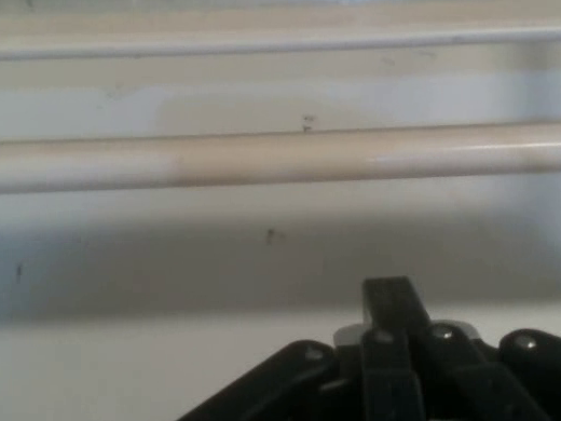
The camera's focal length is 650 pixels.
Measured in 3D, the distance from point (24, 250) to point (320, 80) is 191 mm.
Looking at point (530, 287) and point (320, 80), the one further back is point (320, 80).
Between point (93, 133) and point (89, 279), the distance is 88 mm.
